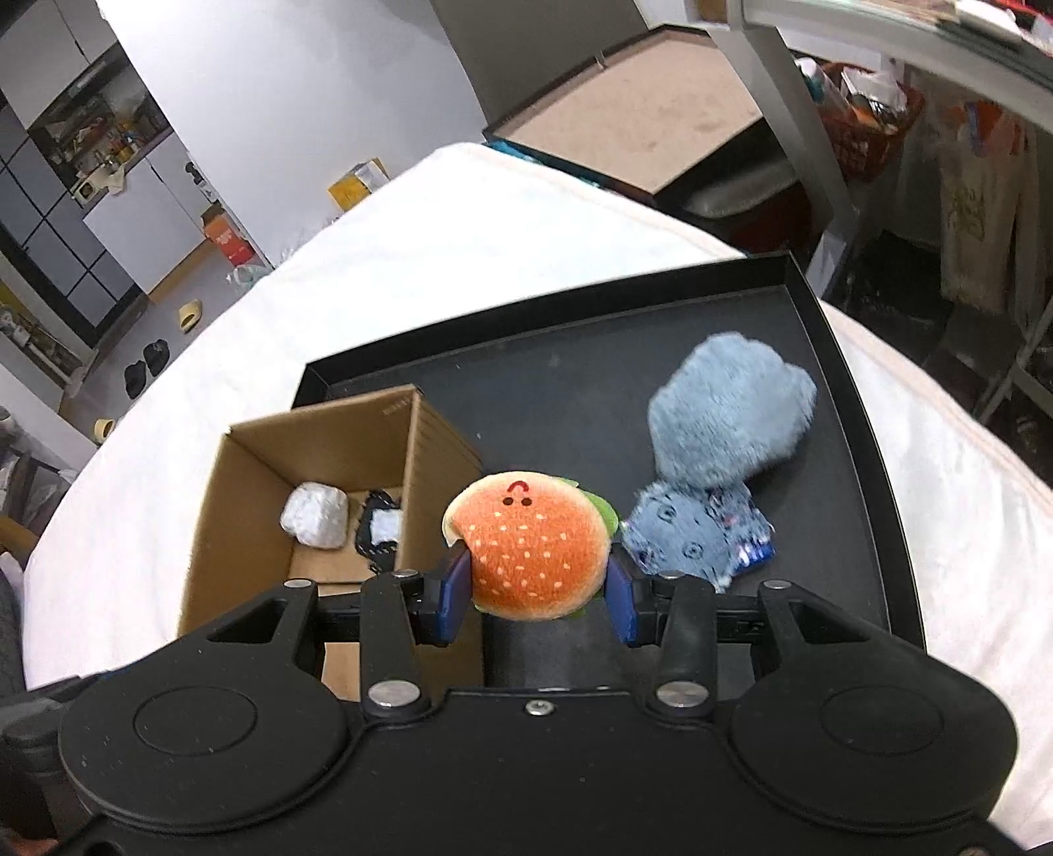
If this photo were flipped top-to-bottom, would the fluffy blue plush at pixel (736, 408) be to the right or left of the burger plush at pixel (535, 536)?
Right.
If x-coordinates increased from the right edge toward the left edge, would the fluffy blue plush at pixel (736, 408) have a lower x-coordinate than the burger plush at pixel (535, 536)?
Yes.
